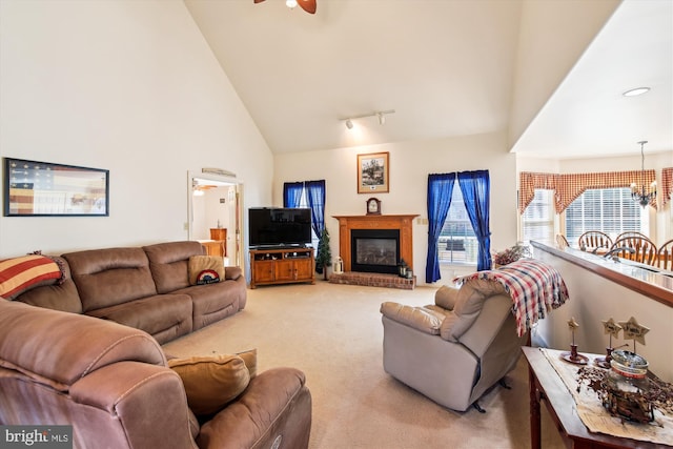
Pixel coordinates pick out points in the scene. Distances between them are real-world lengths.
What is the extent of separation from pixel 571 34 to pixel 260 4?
12.9 feet

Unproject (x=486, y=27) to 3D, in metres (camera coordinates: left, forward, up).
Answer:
(-2.00, 3.87, 2.63)

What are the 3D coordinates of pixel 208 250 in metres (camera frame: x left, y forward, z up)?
(3.25, 7.36, -0.67)

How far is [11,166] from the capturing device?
275 centimetres

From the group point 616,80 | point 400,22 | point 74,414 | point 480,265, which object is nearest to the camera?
point 74,414

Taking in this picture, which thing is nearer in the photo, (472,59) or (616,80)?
(616,80)

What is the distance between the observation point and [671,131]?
13.7 feet

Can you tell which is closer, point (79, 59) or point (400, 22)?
point (79, 59)

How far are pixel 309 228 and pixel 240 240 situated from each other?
143 centimetres

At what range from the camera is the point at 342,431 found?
6.15ft

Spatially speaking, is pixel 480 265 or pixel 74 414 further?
pixel 480 265

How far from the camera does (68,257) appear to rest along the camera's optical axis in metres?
3.02

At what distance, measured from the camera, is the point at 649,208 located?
5.66 metres

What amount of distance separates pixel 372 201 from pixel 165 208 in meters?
3.75

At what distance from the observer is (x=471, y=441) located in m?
1.78

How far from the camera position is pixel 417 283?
571cm

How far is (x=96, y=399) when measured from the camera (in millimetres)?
675

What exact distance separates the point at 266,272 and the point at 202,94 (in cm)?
338

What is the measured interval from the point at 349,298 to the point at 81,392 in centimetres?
442

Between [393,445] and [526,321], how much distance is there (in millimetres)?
1107

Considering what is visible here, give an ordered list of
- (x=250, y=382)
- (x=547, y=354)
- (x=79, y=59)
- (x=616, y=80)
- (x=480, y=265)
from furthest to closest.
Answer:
(x=480, y=265) > (x=79, y=59) > (x=616, y=80) > (x=547, y=354) > (x=250, y=382)

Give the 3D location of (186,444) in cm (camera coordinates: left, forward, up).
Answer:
(43, 83, -63)

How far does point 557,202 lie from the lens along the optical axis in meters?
6.00
